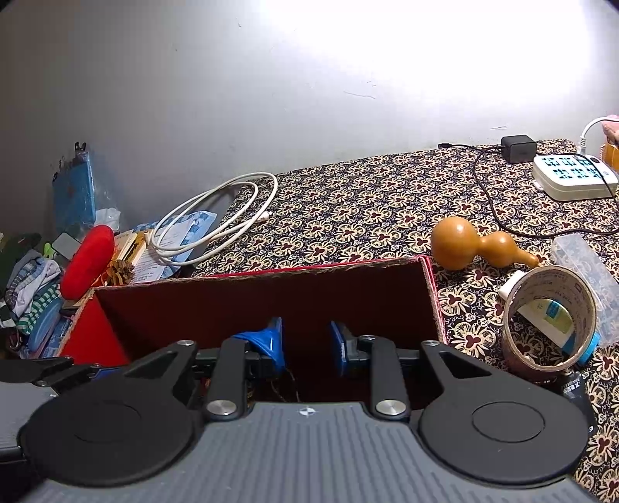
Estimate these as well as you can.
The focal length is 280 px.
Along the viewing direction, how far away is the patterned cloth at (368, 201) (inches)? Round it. 17
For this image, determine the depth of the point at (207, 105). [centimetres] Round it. 50
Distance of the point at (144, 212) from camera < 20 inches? nope
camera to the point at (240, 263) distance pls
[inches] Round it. 16
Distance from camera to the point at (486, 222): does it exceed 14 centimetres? yep
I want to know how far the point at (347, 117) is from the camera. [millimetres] 498
